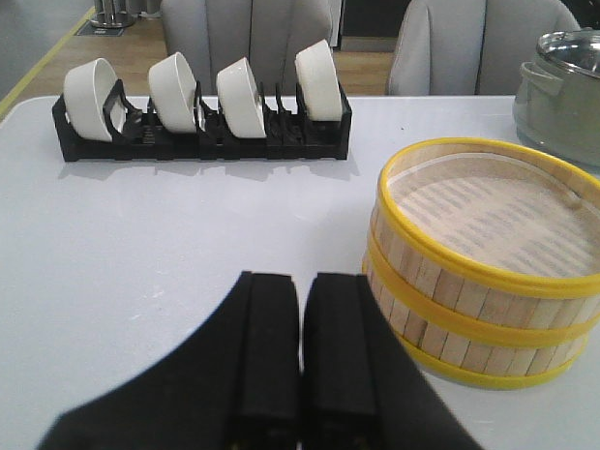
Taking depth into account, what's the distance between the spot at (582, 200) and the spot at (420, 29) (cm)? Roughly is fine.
66 centimetres

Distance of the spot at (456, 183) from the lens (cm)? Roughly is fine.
49 centimetres

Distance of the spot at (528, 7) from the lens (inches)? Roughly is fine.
40 inches

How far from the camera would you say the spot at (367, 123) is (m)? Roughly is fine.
0.80 metres

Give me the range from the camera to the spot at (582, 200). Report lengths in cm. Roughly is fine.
46 centimetres

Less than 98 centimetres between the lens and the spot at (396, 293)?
yes

